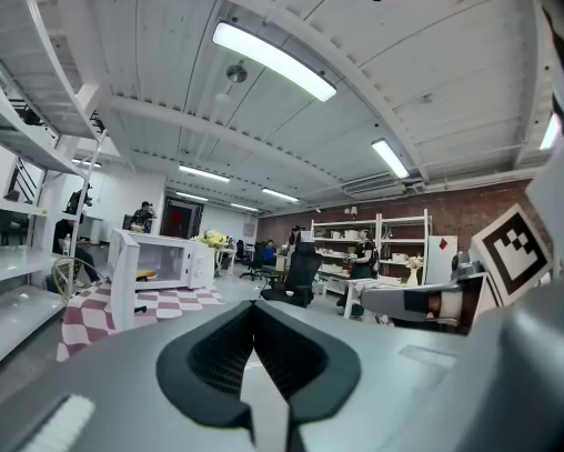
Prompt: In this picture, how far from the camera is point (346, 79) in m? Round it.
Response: 1.3 m.

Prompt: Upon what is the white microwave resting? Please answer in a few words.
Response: A checkered tablecloth

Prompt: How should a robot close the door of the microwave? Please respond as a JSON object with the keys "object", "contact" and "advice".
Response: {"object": "microwave door", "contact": "outer face, near the free edge", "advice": "Check that nothing obstructs the door, then push it gently along its hinge arc until it latches."}

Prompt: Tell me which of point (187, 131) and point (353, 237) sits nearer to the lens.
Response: Point (187, 131).

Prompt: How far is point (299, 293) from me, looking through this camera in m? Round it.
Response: 2.0 m.

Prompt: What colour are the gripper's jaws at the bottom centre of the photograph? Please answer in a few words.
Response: Black

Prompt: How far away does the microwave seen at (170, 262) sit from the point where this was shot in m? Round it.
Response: 0.8 m.

